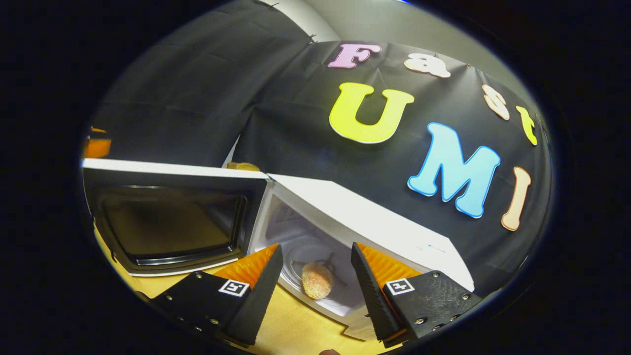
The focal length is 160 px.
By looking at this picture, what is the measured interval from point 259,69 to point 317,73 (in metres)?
0.409

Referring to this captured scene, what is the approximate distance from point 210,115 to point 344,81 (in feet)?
2.619

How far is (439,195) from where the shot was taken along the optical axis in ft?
1.349

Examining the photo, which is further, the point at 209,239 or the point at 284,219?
the point at 284,219

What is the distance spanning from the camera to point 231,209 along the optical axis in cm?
24.1

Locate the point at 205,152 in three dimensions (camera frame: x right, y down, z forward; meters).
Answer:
(-0.645, -0.187, 0.744)

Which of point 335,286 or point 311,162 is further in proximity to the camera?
point 311,162

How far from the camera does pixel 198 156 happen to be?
74.2cm

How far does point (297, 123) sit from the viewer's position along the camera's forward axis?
69.9cm

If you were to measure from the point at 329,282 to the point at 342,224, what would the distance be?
6.61 inches

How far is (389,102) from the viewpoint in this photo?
1.688ft

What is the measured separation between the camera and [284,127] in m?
0.727

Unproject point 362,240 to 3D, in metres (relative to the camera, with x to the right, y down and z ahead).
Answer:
(0.056, 0.082, 0.172)

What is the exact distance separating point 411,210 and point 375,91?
0.563 m

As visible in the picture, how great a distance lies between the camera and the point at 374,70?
555mm

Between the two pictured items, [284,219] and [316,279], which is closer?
[316,279]

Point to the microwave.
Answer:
(365,217)

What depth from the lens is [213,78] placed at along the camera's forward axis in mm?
634
